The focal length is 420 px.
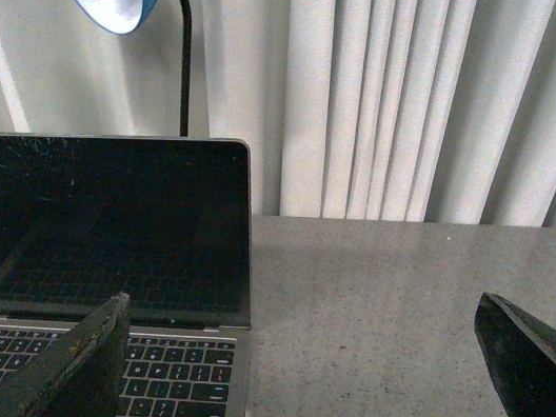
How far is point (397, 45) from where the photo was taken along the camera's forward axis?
492 mm

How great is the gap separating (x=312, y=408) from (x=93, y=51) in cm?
51.8

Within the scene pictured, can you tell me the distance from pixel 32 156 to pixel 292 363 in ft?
0.950

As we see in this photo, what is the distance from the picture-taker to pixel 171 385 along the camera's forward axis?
0.367 metres

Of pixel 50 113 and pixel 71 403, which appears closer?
pixel 71 403

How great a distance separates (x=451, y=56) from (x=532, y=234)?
29.6 cm

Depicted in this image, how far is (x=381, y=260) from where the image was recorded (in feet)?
1.798

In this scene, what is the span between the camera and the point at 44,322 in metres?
0.429

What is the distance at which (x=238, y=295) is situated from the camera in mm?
398

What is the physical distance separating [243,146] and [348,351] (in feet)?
0.779

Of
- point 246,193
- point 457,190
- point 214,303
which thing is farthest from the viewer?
point 457,190

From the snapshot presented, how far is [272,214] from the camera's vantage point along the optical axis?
26.45 inches

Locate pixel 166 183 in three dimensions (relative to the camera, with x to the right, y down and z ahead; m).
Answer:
(-0.086, -0.019, 0.323)

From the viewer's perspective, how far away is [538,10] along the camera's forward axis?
18.23 inches

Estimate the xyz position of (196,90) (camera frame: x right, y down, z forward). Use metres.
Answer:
(-0.110, -0.160, 0.563)

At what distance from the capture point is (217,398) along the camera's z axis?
0.357 metres

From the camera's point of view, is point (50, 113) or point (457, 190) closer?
point (50, 113)

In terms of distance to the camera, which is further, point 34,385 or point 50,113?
point 50,113

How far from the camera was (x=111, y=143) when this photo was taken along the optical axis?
11.86 inches

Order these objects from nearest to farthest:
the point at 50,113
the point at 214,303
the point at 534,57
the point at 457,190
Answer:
the point at 214,303, the point at 534,57, the point at 50,113, the point at 457,190

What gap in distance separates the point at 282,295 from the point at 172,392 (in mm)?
169

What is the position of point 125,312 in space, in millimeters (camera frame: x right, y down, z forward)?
(-35, 24, 94)

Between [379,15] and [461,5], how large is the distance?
0.088 metres
